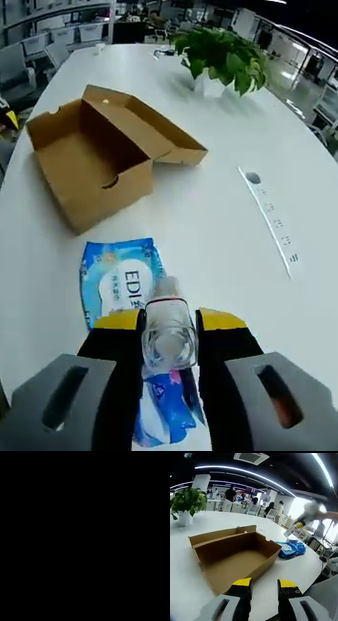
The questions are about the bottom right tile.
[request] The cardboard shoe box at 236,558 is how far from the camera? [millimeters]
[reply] 305
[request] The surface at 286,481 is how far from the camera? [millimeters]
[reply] 3137
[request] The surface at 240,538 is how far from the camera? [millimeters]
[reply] 323
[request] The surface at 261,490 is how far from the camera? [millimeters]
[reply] 5264
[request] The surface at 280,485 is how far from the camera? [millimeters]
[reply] 3578
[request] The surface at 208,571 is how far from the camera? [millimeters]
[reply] 208
